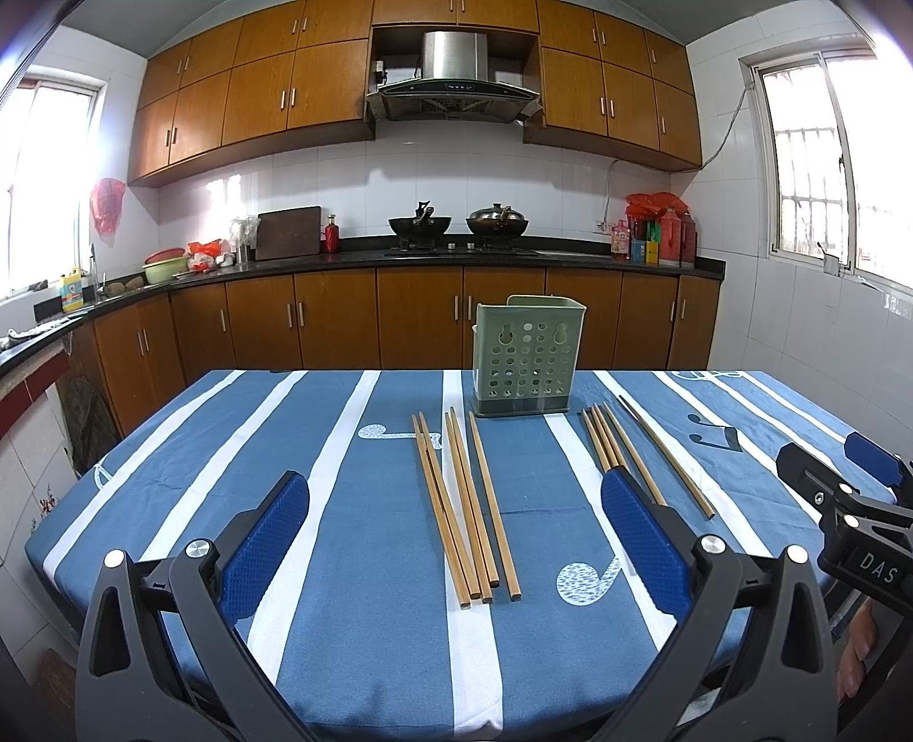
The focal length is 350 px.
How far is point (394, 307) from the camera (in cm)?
150.7
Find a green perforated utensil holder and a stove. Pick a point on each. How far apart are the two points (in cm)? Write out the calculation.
Green perforated utensil holder: pixel (528, 358), depth ≈ 41.8 cm
Stove: pixel (451, 251), depth ≈ 156.1 cm
Gap across the image ≈ 54.5 cm
Depth gap = 156.1 − 41.8 = 114.3 cm
Distance = √(gap across the image² + depth gap²) = √(54.5² + 114.3²) = 126.6 cm
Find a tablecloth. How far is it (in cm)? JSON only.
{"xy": [354, 531], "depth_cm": 25.4}
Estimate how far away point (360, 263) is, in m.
1.42
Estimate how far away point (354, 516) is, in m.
0.27
